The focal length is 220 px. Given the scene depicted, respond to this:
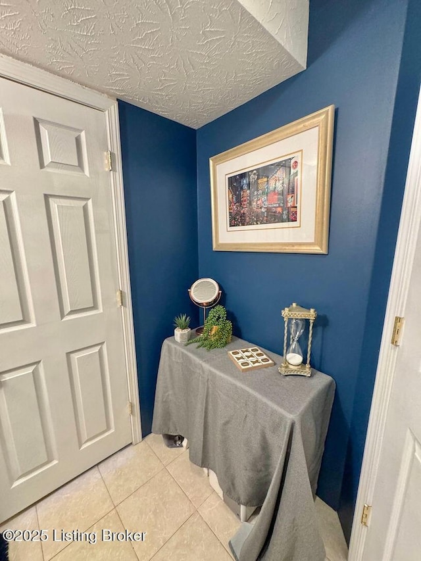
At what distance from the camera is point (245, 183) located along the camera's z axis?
4.36ft

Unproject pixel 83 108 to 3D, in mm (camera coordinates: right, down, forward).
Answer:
(-656, -888, 1137)

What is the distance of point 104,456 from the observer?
1.45 meters

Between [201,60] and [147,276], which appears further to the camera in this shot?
[147,276]

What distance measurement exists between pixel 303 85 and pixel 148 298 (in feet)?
4.74

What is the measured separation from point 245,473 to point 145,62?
1895 mm

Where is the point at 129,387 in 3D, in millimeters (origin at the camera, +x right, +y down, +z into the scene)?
(-551, 729, 1509)

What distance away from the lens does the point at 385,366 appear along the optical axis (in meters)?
0.82

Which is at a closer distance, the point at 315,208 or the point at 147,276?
the point at 315,208

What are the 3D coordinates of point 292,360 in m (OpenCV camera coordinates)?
(0.41, 0.40, 1.10)

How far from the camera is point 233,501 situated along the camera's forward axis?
1.15 m

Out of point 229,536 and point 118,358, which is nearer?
point 229,536

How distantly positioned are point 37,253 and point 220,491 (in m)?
1.59

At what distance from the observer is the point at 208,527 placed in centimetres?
109

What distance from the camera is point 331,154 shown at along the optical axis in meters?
0.97

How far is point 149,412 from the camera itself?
1.63 meters

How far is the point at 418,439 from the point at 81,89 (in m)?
1.92

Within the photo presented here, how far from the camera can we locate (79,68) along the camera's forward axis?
1008 millimetres

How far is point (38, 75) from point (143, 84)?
460mm

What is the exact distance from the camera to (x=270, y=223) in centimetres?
124

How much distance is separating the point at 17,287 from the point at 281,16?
1.62 m
